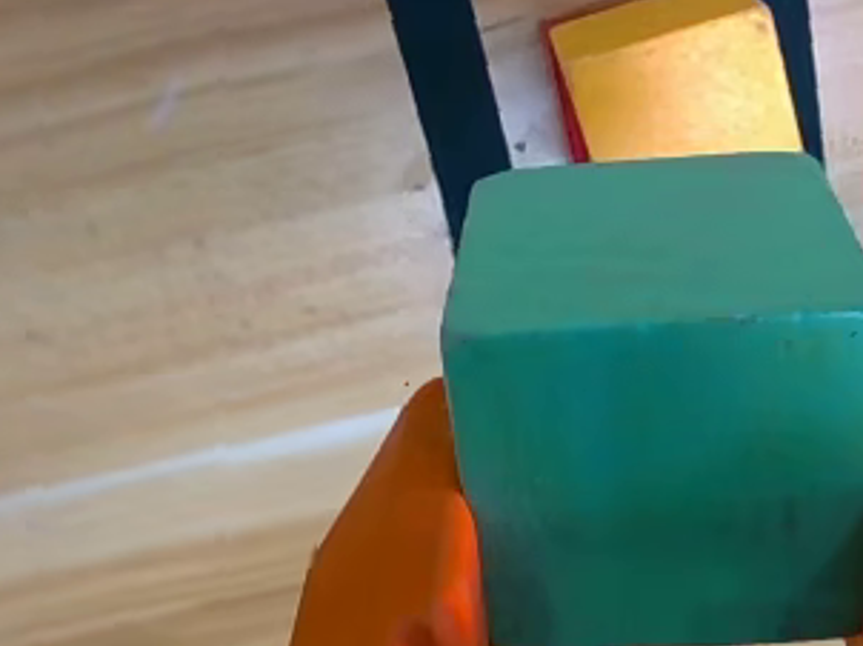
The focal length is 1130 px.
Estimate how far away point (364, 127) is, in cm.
28.4
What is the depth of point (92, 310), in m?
0.297
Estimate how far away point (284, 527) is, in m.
0.332
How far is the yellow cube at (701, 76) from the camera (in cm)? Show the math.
Physical size ≈ 4.1 cm
Edge pixels: (564, 107), (781, 59)
Size in pixels = sqrt((781 - 564)^2 + (107 - 59)^2) = 222 px
Depth = focal length * physical size / size in pixels = 1130 * 4.1 / 222 = 20.9 cm
